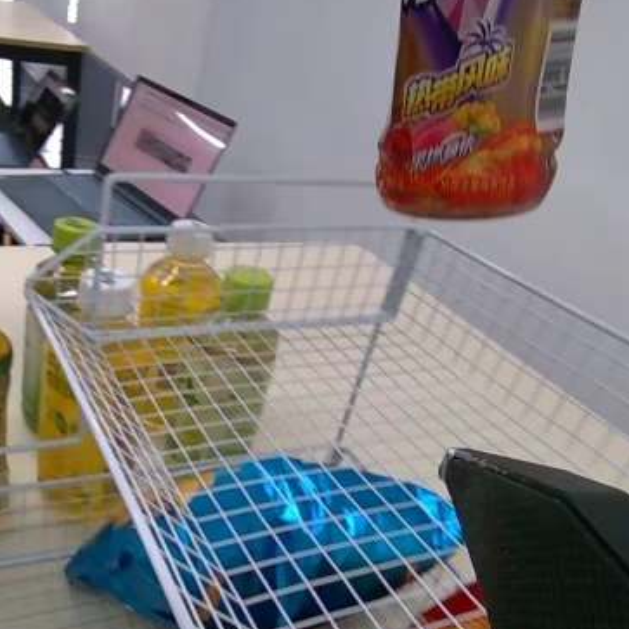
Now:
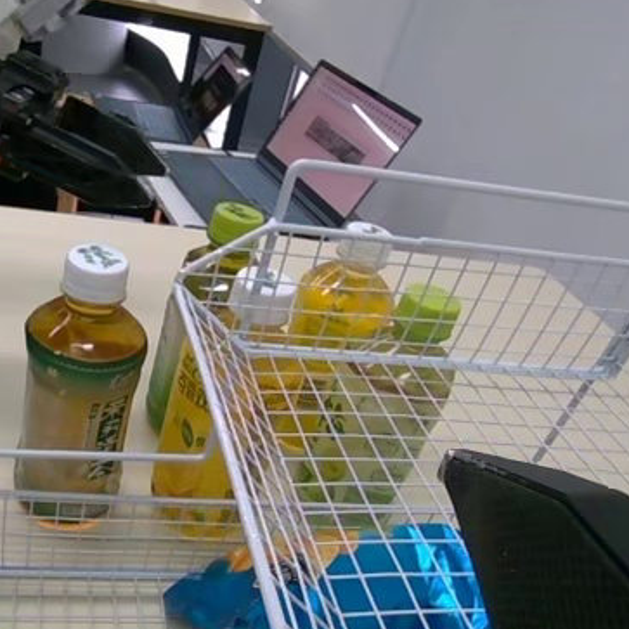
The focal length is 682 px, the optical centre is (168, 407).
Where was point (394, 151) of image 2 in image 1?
[217, 152]
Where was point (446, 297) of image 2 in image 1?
[253, 270]
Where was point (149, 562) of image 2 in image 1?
[47, 544]
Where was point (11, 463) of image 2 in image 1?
out of view
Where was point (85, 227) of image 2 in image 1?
out of view
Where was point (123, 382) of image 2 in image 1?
out of view
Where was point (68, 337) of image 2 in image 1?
out of view
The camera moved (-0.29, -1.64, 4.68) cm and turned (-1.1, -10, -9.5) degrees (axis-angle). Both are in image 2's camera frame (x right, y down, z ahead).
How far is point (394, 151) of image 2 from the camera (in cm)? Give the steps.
Same point in image 1: (217, 152)
Lens distortion: small
Corrected for the turn = (217, 152) rotated by (1.1, 10, 9.5) degrees = (385, 150)
Shift in x = 385 − 394 = -9 px, too small to triangulate
Estimated depth ≈ 99.4 cm
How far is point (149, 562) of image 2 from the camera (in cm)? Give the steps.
Same point in image 1: (47, 544)
Lens distortion: small
Corrected for the turn = (47, 544) rotated by (1.1, 10, 9.5) degrees = (148, 517)
Shift in y = 517 − 562 = -45 px
Pixels from centre = 517 − 407 = 110 px
Depth = (focal length × move down − pixels from centre × move ahead) / shift = (682 × (-1.64) − 110 × 4.68) / (-45) = (-1118.48 − 514.8) / (-45) = -1633.28 / (-45) = 36.3 cm
